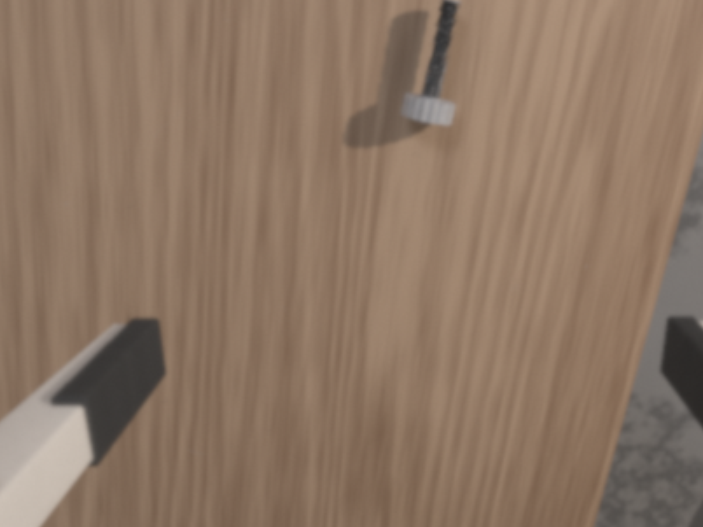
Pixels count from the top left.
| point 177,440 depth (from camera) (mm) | 284 |
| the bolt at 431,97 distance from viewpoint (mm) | 203 |
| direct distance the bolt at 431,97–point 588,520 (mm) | 220 |
